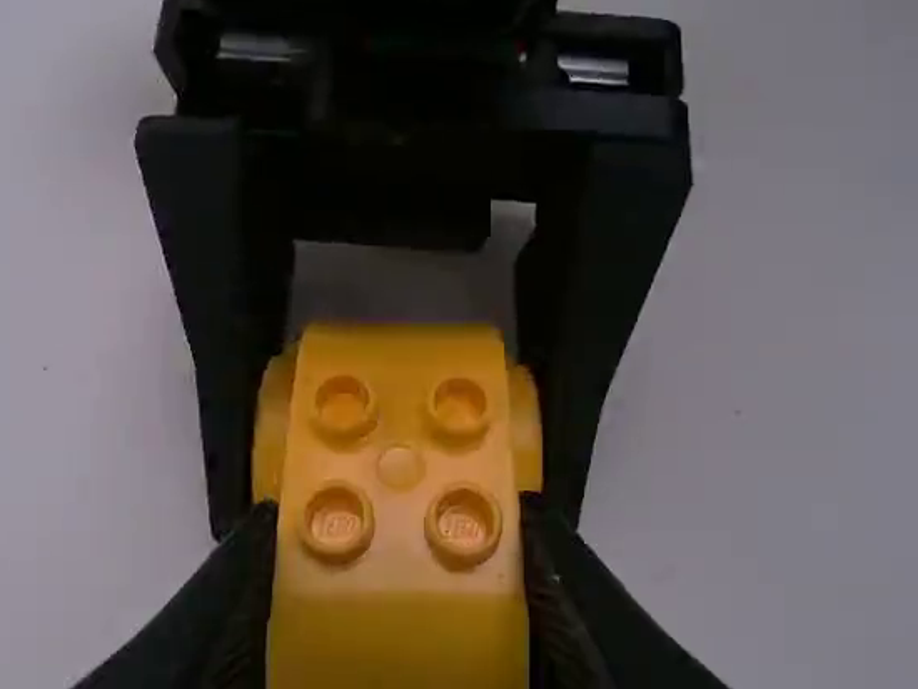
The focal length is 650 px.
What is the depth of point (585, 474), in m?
0.122
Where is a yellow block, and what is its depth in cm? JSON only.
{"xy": [396, 436], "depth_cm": 9.1}
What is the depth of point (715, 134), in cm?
22.8
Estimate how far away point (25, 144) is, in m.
0.210
